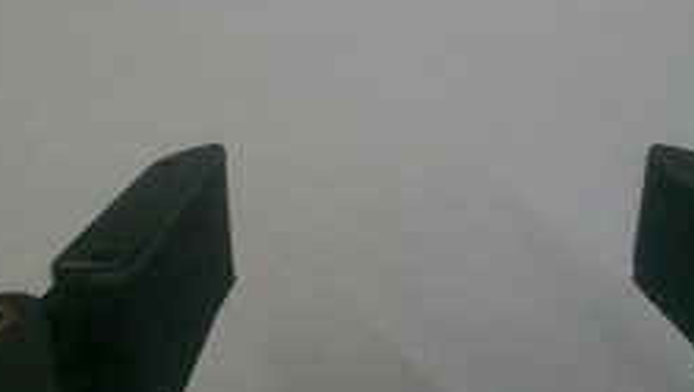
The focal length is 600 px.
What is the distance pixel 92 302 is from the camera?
6.5cm

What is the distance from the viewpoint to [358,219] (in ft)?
0.563

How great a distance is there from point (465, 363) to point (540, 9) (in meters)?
0.154

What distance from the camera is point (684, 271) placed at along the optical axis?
88 millimetres

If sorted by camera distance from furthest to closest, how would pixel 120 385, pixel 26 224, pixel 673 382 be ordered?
pixel 26 224 → pixel 673 382 → pixel 120 385

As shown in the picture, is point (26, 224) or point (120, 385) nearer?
point (120, 385)

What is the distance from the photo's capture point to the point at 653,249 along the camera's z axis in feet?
0.312

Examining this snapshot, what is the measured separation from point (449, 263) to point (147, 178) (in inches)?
3.82

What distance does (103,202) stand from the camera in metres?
0.176

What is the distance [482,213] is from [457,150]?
0.025 m

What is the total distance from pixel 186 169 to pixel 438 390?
0.279ft

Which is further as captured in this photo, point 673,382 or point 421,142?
point 421,142

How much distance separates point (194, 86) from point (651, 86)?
160mm

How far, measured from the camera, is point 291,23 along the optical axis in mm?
229

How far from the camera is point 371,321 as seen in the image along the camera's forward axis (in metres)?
0.152

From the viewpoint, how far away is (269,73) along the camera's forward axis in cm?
21.2

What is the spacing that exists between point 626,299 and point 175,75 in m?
0.159

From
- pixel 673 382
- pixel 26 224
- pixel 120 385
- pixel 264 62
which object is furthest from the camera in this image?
pixel 264 62

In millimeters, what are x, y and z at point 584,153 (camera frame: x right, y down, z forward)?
(75, -14, 187)

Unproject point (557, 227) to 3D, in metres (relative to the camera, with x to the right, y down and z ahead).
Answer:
(0.059, 0.009, 0.169)

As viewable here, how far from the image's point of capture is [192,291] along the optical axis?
0.081m

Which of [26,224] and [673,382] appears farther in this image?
[26,224]

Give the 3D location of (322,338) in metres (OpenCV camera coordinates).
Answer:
(-0.006, 0.034, 0.150)
